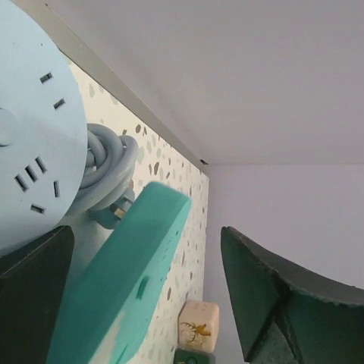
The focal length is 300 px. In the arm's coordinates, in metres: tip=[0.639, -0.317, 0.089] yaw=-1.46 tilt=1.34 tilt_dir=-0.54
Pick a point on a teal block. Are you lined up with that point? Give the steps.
Teal block: at (127, 281)
Where the gripper would land, going straight down: (88, 230)
Gap right in the image: about 0.006 m
Gap up in the image: about -0.027 m
Image right, in the arm's axes = (cos(yaw), sin(yaw)) = (cos(-1.46), sin(-1.46)) = (0.111, -0.994)
Image up, in the arm's axes = (-sin(yaw), cos(yaw)) = (0.994, 0.111)
Move = gap right * image right + gap up * image up = 0.006 * (0.111, -0.994) + (-0.027) * (0.994, 0.111) = (-0.026, -0.009) m
Target = tip + move = (0.639, -0.317) + (-0.026, -0.009) = (0.613, -0.326) m
Distance to move = sqrt((-0.026)^2 + (-0.009)^2) = 0.028 m
Lined up (within 0.02 m)? 0.028 >= 0.02, so no
